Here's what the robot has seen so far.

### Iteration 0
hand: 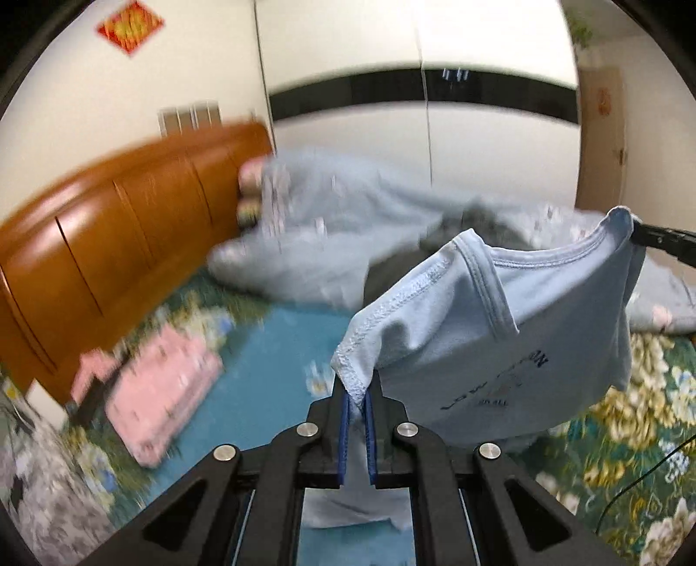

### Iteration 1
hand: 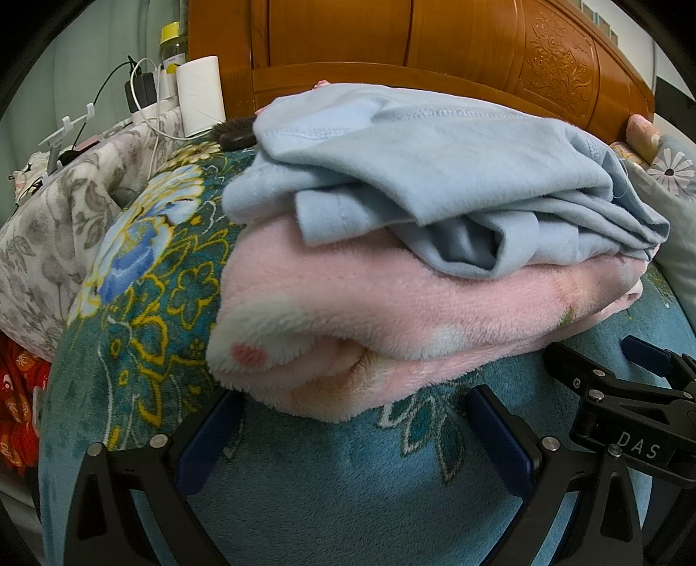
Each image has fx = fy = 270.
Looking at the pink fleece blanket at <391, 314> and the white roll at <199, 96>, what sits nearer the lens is the pink fleece blanket.
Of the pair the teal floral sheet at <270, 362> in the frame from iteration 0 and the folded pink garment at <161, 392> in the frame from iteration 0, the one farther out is the teal floral sheet.
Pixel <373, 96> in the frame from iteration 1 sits 9.7 cm from the camera.
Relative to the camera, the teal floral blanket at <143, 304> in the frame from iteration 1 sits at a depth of 11.7 cm.
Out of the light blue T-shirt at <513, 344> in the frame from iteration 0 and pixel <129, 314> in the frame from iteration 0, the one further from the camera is pixel <129, 314> in the frame from iteration 0.
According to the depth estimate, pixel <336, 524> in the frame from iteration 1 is 6.7 cm from the camera.
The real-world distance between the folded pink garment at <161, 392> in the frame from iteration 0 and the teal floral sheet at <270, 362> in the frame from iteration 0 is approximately 26.8 cm.
